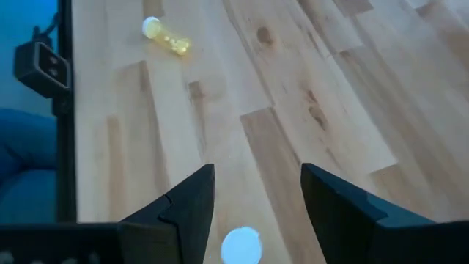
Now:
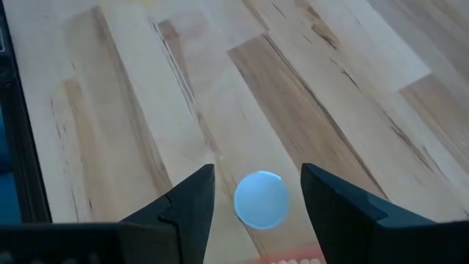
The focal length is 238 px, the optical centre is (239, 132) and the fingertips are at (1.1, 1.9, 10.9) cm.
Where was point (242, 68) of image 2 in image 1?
[249, 133]
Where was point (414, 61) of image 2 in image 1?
[385, 151]
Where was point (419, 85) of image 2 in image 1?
[386, 172]
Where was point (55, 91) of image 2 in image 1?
[99, 123]
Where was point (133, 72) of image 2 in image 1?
[162, 121]
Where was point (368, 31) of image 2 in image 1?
[352, 119]
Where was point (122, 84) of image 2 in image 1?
[152, 129]
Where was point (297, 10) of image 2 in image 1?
[300, 92]
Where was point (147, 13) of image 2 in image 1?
[183, 73]
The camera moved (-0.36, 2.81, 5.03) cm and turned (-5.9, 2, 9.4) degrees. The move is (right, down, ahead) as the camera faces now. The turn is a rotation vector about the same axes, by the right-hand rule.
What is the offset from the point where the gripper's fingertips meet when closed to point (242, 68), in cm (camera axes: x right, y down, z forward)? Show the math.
Match in image 1: (249, 133)
Lens distortion: small
Without the rotation = (249, 133) rotated by (5.9, -2, -9.4) degrees = (239, 108)
Disparity in y = 108 − 68 = 40 px
Pixels from centre = 108 − 132 = -24 px
Depth = (focal length × move down − pixels from centre × move ahead) ÷ disparity = (238 × 2.81 − (-24) × 5.03) ÷ 40 = (668.78 − (-120.72)) ÷ 40 = 789.5 ÷ 40 = 19.7 cm
Right of the camera = (x − centre x) × depth ÷ focal length = (242 − 239) × 19.7 ÷ 238 = 0.2 cm
Down from the camera = (y − centre y) × depth ÷ focal length = (68 − 132) × 19.7 ÷ 238 = -5.3 cm
Offset = (right, down, depth) − fingertips = (0.2, -5.3, 19.7) − (1.1, 1.9, 10.9) = (-0.9, -7.2, 8.8) cm
Between the fingers? no
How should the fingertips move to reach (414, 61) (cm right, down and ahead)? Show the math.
Match in image 1: (385, 151)
Lens distortion: small
Without the rotation = (385, 151) rotated by (5.9, -2, -9.4) degrees = (373, 103)
Disparity in y = 103 − 61 = 42 px
Pixels from centre = 103 − 132 = -29 px
Depth = (focal length × move down − pixels from centre × move ahead) ÷ disparity = (238 × 2.81 − (-29) × 5.03) ÷ 42 = (668.78 − (-145.87)) ÷ 42 = 814.65 ÷ 42 = 19.4 cm
Right of the camera = (x − centre x) × depth ÷ focal length = (414 − 239) × 19.4 ÷ 238 = 14.3 cm
Down from the camera = (y − centre y) × depth ÷ focal length = (61 − 132) × 19.4 ÷ 238 = -5.8 cm
Offset = (right, down, depth) − fingertips = (14.3, -5.8, 19.4) − (1.1, 1.9, 10.9) = (13.2, -7.7, 8.5) cm
Between the fingers? no
